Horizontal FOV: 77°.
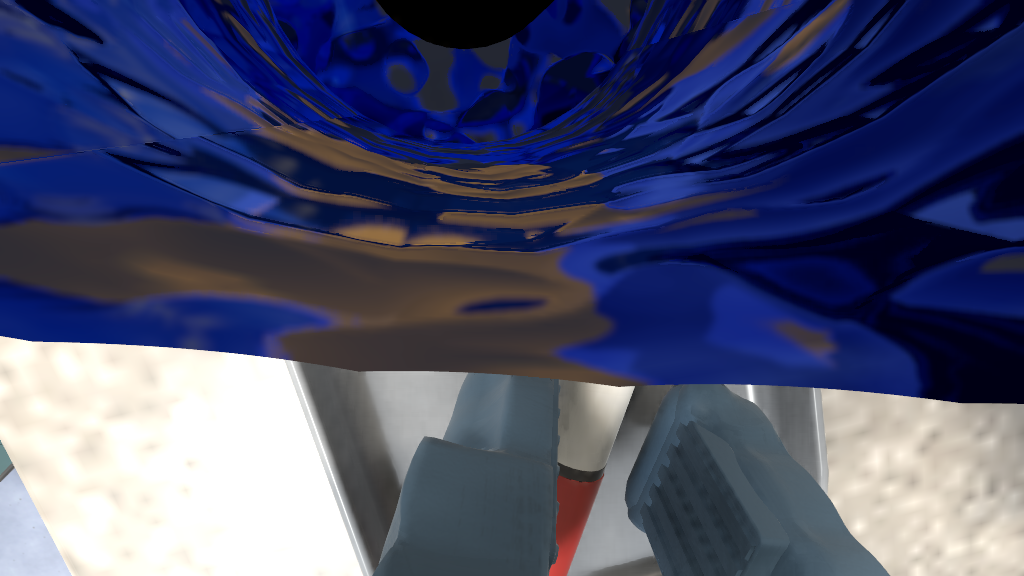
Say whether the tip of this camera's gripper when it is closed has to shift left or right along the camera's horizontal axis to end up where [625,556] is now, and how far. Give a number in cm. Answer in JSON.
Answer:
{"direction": "right", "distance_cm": 2.4}

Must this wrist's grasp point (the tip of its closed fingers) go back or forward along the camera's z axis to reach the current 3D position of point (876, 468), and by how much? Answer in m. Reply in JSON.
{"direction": "forward", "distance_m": 0.031}

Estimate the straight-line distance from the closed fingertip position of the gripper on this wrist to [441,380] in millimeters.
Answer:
26

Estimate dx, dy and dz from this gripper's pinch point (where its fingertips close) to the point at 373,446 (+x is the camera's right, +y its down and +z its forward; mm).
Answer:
(-42, 16, 10)

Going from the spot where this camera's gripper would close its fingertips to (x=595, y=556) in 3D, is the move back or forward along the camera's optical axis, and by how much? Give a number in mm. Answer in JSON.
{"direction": "forward", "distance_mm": 26}

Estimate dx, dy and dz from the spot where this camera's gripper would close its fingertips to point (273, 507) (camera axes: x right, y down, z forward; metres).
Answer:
(-0.069, 0.033, 0.016)

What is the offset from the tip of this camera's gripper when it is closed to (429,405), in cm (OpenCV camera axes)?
(-2.8, 0.6, 0.9)

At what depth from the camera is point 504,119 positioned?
136 mm

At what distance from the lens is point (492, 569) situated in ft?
0.240

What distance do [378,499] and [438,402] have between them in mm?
29

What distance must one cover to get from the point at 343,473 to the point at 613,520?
0.075 m

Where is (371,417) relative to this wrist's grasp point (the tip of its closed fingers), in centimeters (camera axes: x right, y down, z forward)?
(-4.2, 0.9, 0.8)

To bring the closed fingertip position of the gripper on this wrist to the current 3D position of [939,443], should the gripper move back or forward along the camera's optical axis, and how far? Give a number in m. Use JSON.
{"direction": "forward", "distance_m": 0.031}

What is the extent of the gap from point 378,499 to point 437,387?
3.2 cm

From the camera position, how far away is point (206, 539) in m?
0.166

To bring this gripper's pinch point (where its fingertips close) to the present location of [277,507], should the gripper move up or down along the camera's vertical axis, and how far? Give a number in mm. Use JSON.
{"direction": "down", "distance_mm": 33}

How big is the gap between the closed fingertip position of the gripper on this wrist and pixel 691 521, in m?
0.045

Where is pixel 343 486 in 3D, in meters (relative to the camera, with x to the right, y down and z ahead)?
(-0.036, 0.043, 0.138)

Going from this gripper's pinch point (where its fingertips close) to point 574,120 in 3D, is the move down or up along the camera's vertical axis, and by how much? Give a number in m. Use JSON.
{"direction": "up", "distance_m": 0.054}

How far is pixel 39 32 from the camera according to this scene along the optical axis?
4.0 cm
